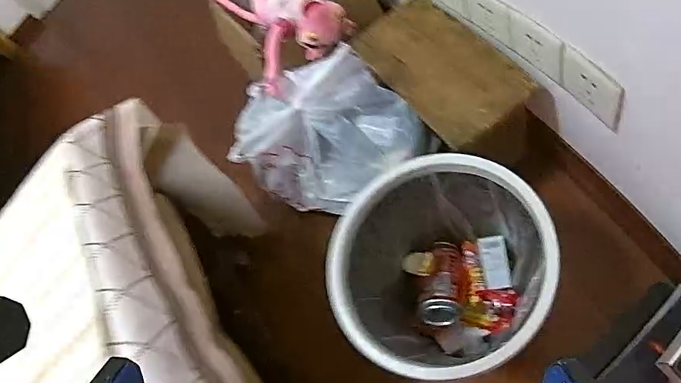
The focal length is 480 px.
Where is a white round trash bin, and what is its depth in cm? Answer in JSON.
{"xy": [437, 197], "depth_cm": 58.7}
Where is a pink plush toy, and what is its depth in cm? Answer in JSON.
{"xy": [308, 19], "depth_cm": 73.8}
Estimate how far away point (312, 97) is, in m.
0.794
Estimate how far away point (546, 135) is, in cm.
71.0
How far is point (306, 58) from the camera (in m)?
0.822
